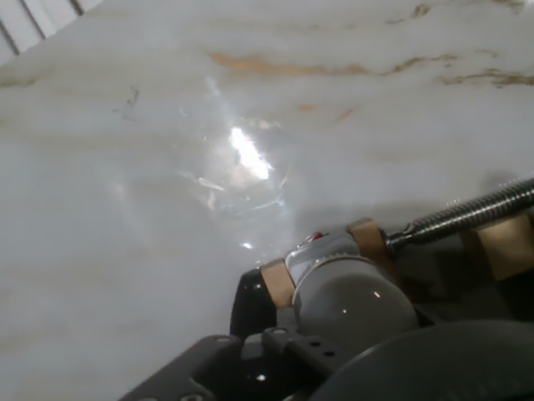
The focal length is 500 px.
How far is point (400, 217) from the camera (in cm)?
30.9
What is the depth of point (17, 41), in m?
0.316
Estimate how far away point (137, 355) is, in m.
0.311
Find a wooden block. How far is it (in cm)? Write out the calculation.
Position in the image: (501, 245)
Opposite edges: (494, 225), (512, 275)
Span in pixels = sqrt((512 - 494)**2 + (275 - 225)**2) = 53 px
Physical span ~ 2.9 cm
Depth = focal length * physical span / span in pixels = 500 * 2.9 / 53 = 27.4 cm
